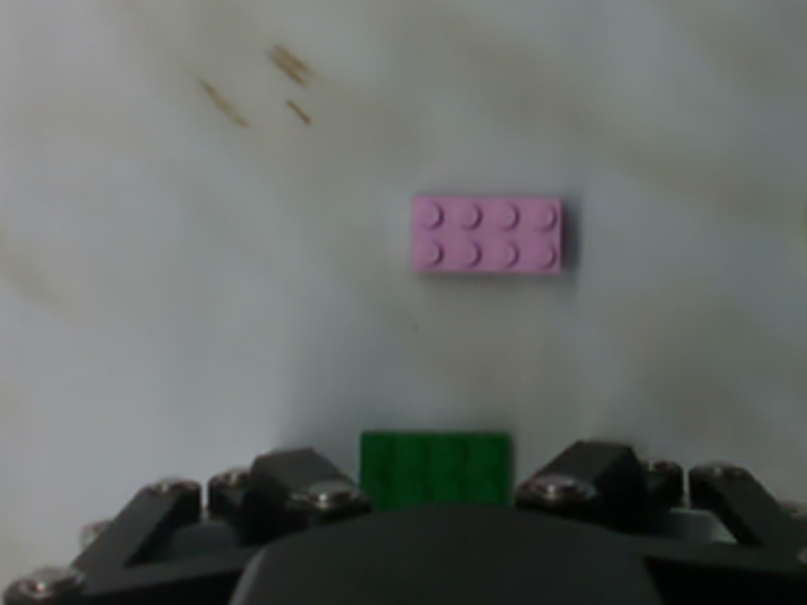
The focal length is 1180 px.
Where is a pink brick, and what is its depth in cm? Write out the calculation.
Location: (477, 235)
Endpoints: (414, 234), (561, 234)
Size in pixels = 561 - 414 = 147 px
True size ~ 3.1 cm
Depth = focal length * true size / size in pixels = 1180 * 3.1 / 147 = 24.9 cm
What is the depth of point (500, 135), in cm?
26.0
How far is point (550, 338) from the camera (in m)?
0.259
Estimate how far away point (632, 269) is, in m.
0.259
